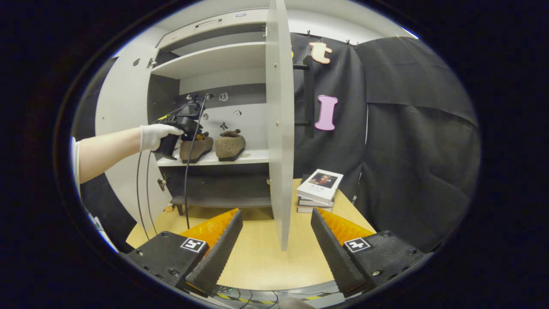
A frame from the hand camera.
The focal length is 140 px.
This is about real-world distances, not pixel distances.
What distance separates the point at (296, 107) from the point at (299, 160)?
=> It's about 17.3 in.
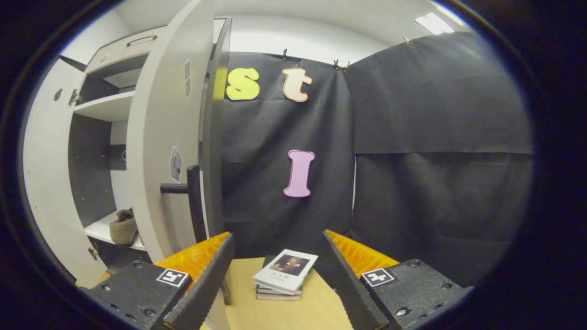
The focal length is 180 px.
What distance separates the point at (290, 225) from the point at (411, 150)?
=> It's about 32.1 in.
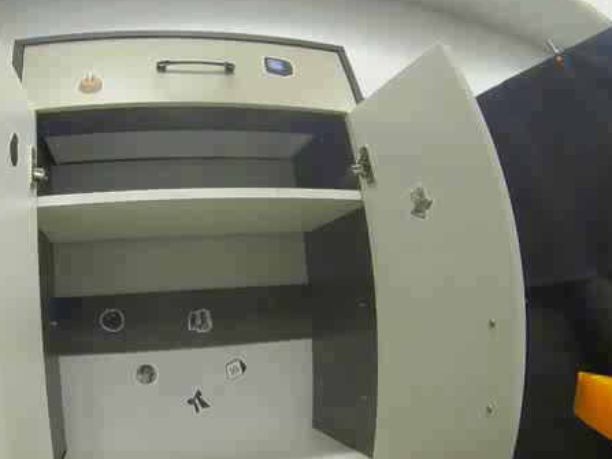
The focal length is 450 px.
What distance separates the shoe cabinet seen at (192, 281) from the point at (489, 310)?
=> It's about 20.5 in.
